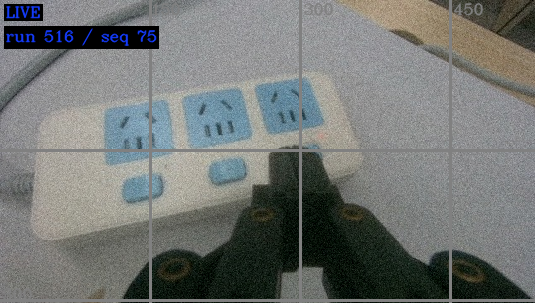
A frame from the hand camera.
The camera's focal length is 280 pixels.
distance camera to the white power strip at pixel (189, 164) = 0.141 m
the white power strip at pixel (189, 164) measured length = 0.166 m
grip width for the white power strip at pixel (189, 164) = 0.071 m
